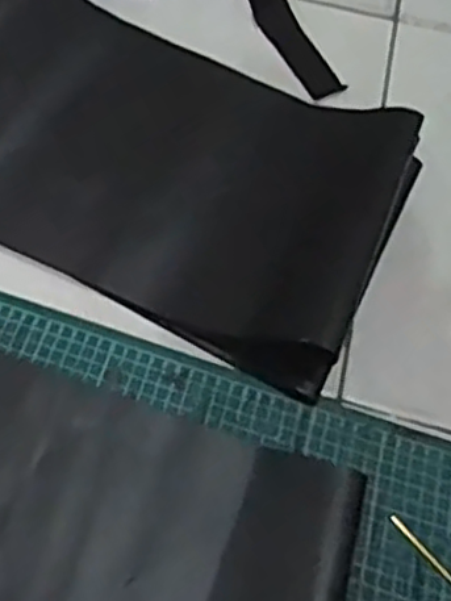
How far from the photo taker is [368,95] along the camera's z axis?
28.88 inches

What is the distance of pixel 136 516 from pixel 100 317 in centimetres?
14.1

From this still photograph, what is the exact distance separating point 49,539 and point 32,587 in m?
0.028

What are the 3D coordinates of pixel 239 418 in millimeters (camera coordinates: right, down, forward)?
(8, 80, 592)

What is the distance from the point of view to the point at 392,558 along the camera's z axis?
1.854 ft

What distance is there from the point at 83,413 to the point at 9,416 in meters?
0.051

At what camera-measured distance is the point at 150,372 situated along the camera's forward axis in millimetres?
593

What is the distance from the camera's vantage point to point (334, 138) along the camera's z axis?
0.678 meters

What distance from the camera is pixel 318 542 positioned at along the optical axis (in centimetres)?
55.3

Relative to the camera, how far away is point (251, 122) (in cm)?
68.7

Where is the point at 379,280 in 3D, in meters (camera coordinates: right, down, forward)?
(0.119, -0.018, 0.656)

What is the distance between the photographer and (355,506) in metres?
0.568

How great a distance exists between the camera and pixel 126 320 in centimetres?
60.4

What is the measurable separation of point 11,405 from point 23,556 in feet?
0.320

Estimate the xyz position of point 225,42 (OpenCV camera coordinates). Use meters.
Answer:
(0.000, -0.242, 0.734)

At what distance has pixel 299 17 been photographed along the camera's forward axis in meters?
0.768
